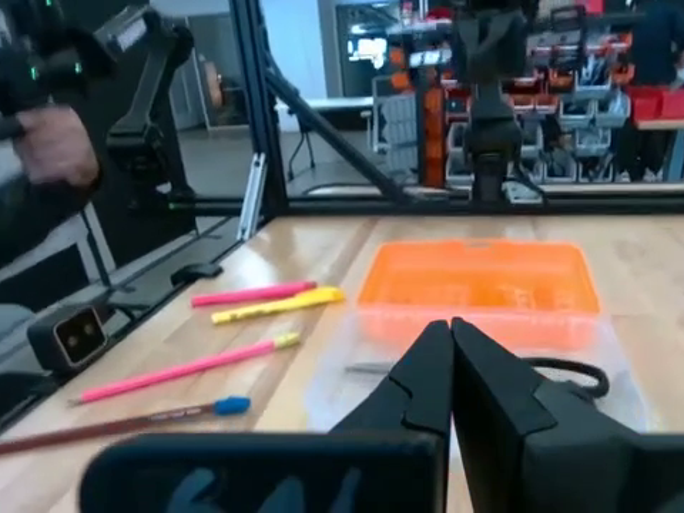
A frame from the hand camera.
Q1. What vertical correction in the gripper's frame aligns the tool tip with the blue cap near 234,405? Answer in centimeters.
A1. Down: 16.8 cm

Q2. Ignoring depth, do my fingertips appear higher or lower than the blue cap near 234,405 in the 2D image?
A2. Higher

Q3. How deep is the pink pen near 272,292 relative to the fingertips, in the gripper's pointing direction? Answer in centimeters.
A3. Around 37.5 cm

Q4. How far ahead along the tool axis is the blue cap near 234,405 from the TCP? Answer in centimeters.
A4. Around 18.7 cm

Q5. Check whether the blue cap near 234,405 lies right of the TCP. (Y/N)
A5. N

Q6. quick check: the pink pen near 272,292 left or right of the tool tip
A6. Left

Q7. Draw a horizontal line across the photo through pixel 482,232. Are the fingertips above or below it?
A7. Below

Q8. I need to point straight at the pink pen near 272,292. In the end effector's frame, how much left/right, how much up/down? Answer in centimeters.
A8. Left: 15.7 cm, then down: 16.2 cm

